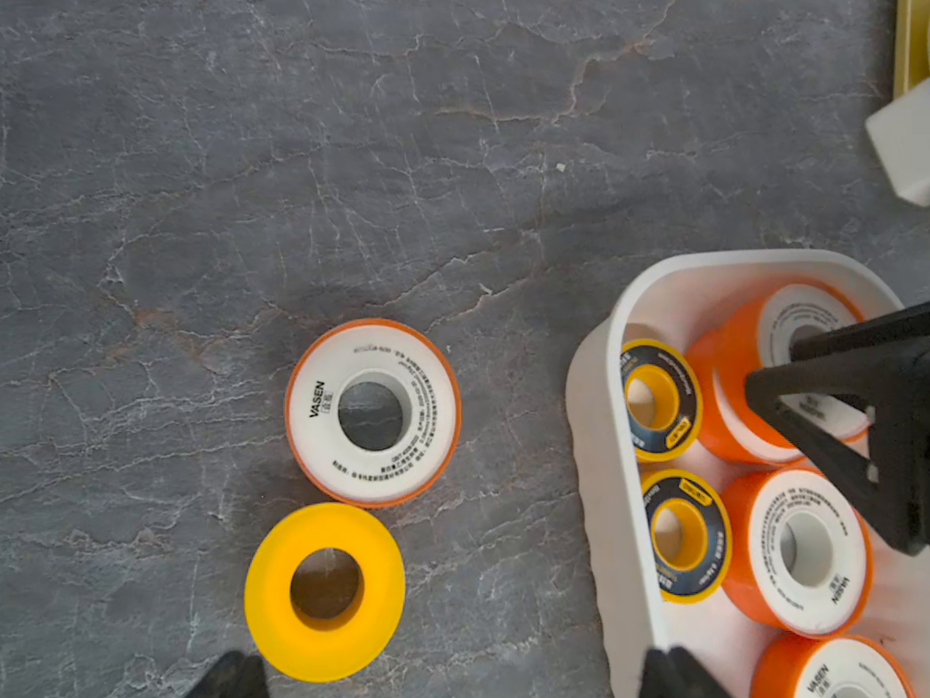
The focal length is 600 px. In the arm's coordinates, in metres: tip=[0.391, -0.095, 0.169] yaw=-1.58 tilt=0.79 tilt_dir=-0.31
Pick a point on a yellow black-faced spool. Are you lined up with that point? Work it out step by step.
Yellow black-faced spool: pixel (662, 391)
Going straight down, the gripper lands at: (342, 580)
Gap right in the image ≈ 0.147 m
Gap up in the image ≈ 0.076 m
Image right, in the arm's axes = (cos(yaw), sin(yaw)) = (cos(-1.58), sin(-1.58)) = (-0.009, -1.000)
Image up, in the arm's axes = (-sin(yaw), cos(yaw)) = (1.000, -0.009)
Move = gap right · image right + gap up · image up = 0.147 · (-0.009, -1.000) + 0.076 · (1.000, -0.009) = (0.075, -0.148) m
Goal = tip + move = (0.391, -0.095) + (0.075, -0.148) = (0.466, -0.243) m
Length of the move = √(0.075² + (-0.148)²) = 0.166 m
Lined up (within 0.02 m)? 0.166 ≥ 0.02, so no
